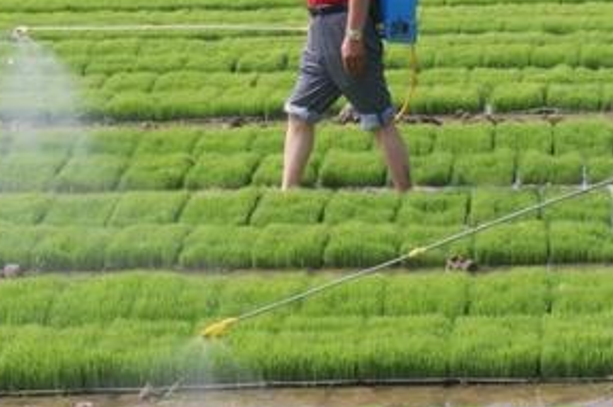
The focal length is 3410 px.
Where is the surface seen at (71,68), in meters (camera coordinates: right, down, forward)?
(-1.89, -1.08, 27.47)

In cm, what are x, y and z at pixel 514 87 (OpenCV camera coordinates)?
(151, -84, 2474)

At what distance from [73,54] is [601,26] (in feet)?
14.9

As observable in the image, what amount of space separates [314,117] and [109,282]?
8.86 ft

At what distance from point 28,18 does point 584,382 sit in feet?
59.8

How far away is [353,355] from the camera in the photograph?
14885mm

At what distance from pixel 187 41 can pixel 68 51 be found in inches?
49.4

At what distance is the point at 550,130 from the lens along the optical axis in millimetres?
22261

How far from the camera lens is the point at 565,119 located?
23394 millimetres

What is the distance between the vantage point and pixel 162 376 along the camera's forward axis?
1484 cm

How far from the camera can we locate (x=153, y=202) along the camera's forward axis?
778 inches

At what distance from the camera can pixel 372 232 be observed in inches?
715

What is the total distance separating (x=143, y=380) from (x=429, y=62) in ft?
41.8

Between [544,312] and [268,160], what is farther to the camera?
[268,160]

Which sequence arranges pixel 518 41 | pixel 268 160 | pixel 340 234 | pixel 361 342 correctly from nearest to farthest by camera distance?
1. pixel 361 342
2. pixel 340 234
3. pixel 268 160
4. pixel 518 41

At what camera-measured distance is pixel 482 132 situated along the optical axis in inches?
879

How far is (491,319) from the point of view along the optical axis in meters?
15.7

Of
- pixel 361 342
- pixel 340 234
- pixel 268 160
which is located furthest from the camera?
pixel 268 160

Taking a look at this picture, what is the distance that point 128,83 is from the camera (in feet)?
85.7

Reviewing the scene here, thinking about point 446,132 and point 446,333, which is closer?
point 446,333

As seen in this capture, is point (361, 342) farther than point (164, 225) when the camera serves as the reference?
No

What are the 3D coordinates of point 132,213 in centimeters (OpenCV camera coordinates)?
(-99, 5, 1940)

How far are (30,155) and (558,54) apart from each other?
6.47 m
